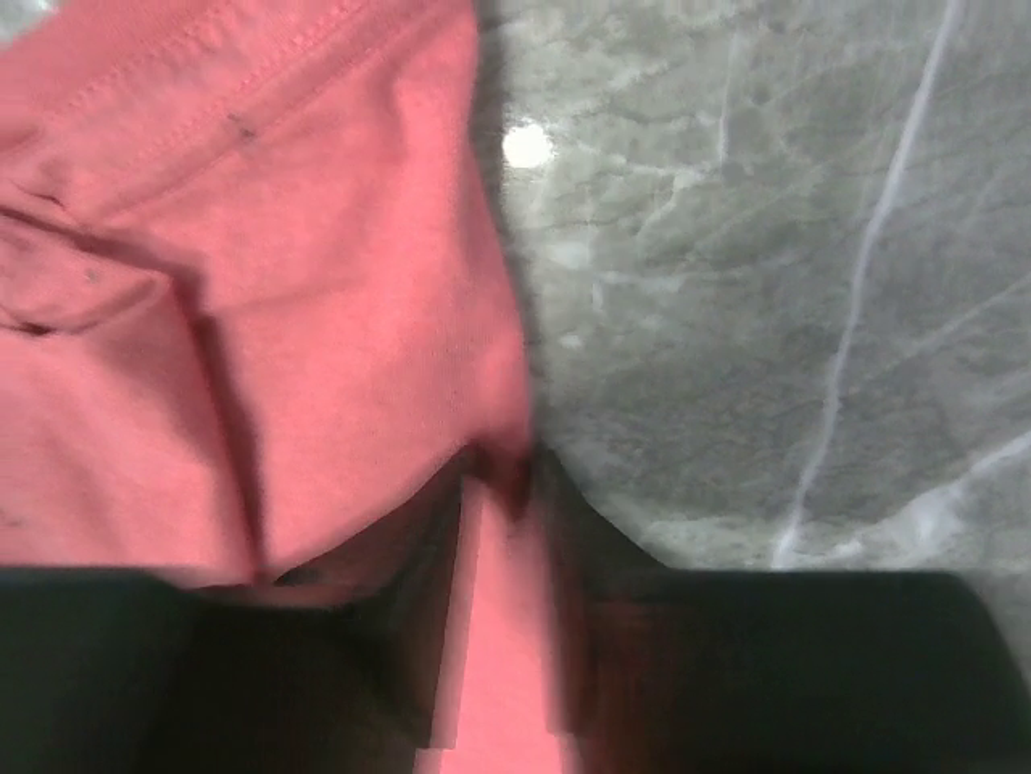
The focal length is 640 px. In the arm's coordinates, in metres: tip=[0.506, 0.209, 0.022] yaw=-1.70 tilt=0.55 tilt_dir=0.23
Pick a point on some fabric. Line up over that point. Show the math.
Fabric: pixel (260, 318)
Going straight down, the gripper lands at: (505, 462)
Offset right in the image ≈ -0.052 m
Offset up in the image ≈ 0.035 m
Image right, in the arm's axes = (cos(yaw), sin(yaw)) = (cos(-1.70), sin(-1.70)) = (-0.129, -0.992)
Image up, in the arm's axes = (-sin(yaw), cos(yaw)) = (0.992, -0.129)
Move = offset right × image right + offset up × image up = -0.052 × (-0.129, -0.992) + 0.035 × (0.992, -0.129) = (0.041, 0.047) m
Target = tip + move = (0.506, 0.209) + (0.041, 0.047) = (0.547, 0.256) m
Distance to move = √(0.041² + 0.047²) = 0.062 m
Already lined up (within 0.02 m)? 0.062 ≥ 0.02, so no
